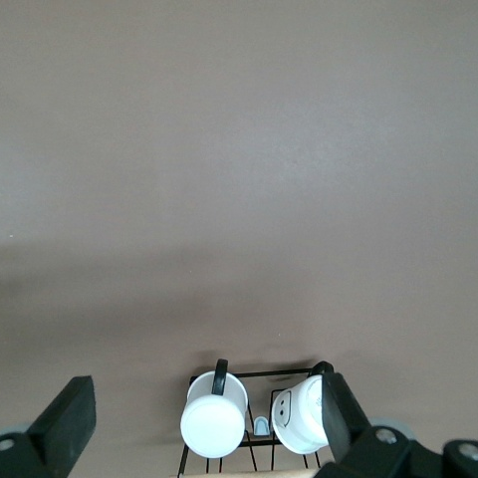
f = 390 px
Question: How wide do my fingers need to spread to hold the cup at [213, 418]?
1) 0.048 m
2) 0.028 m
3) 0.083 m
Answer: 3)

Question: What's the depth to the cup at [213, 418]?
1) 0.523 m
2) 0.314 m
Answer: 1)

